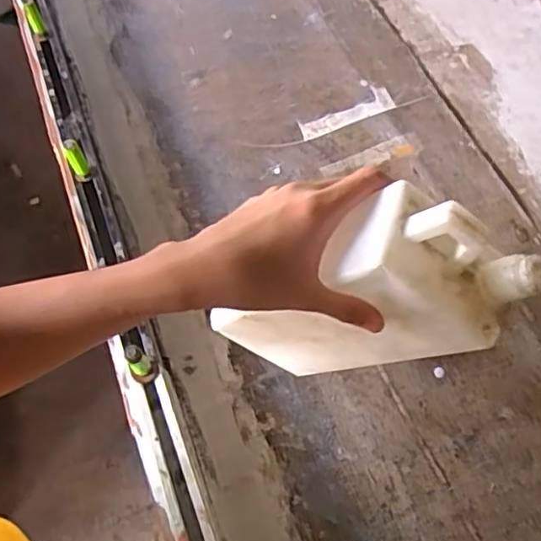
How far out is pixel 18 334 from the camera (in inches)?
13.52

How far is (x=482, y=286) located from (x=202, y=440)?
270mm

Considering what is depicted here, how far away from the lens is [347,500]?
470 mm

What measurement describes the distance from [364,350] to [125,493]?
3.318 ft

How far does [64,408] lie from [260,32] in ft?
3.194

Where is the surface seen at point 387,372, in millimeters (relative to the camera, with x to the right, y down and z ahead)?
(97, 85, 514)

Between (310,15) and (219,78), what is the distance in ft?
0.476

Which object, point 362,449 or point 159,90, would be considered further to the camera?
point 159,90

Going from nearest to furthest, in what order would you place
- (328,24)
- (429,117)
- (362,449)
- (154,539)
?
1. (362,449)
2. (429,117)
3. (328,24)
4. (154,539)

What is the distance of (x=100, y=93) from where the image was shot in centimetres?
70.0

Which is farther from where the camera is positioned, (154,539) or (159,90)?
(154,539)

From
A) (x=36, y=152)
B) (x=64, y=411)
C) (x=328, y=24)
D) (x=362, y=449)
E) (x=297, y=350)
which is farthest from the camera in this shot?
(x=36, y=152)

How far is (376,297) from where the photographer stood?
34.9 cm

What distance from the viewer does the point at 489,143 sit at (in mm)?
621

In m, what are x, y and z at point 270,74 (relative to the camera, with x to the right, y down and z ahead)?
(0.000, -0.219, 0.684)

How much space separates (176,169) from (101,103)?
0.141 metres

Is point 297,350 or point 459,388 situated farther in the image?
point 459,388

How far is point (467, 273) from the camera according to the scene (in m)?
0.334

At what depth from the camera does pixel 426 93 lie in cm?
65.9

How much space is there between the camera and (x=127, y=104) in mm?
684

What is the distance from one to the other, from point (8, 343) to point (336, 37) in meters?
0.530

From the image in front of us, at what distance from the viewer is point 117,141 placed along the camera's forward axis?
66.7cm

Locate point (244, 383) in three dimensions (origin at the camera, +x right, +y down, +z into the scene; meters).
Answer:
(-0.022, 0.095, 0.520)
